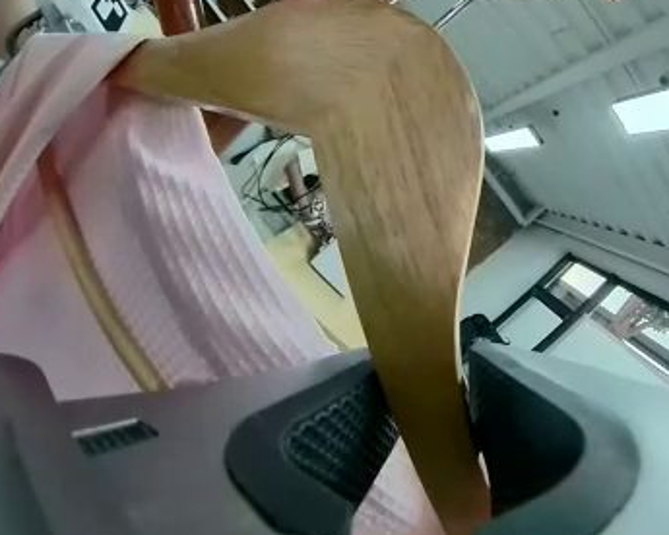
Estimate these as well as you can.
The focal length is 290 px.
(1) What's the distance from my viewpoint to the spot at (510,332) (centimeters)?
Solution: 343.1 cm
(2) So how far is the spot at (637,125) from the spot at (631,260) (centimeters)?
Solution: 198.4 cm
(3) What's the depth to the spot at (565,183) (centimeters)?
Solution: 244.3 cm
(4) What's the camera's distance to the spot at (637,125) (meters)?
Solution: 0.748 m
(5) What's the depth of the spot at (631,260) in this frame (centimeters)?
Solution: 191.7 cm
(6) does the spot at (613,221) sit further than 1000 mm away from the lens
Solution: Yes
